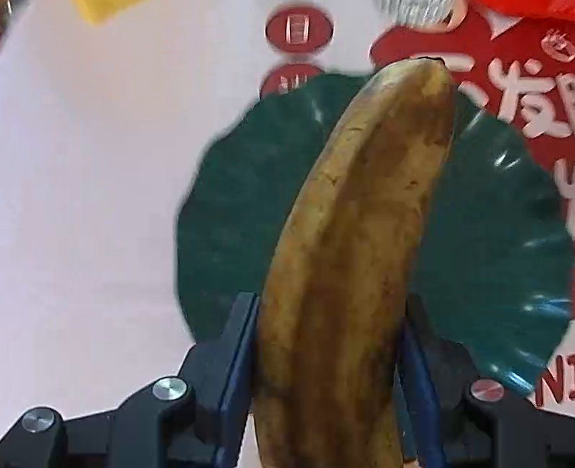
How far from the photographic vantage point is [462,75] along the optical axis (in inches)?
12.49

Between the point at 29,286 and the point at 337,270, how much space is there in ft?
0.86

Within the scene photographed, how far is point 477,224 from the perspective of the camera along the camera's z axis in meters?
0.27

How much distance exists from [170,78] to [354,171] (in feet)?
0.89

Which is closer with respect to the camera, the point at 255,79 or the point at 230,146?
the point at 230,146

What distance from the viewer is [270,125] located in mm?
280

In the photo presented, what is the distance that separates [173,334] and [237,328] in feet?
0.57

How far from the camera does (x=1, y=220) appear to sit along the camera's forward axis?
29.2cm

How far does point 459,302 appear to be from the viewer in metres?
0.25

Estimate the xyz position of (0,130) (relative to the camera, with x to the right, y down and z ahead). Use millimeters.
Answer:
(-250, -82, 320)

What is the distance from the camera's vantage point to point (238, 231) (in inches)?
10.57

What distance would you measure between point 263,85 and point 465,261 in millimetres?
191

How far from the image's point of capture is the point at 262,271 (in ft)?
0.86

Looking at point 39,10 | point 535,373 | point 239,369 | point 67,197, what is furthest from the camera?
point 39,10

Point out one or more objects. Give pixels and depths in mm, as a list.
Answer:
- green plate (474, 252): 261 mm

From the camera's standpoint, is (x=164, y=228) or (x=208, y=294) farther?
(x=164, y=228)

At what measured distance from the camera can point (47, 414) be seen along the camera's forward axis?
7.2cm

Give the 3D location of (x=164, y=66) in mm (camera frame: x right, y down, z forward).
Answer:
(-101, -132, 332)
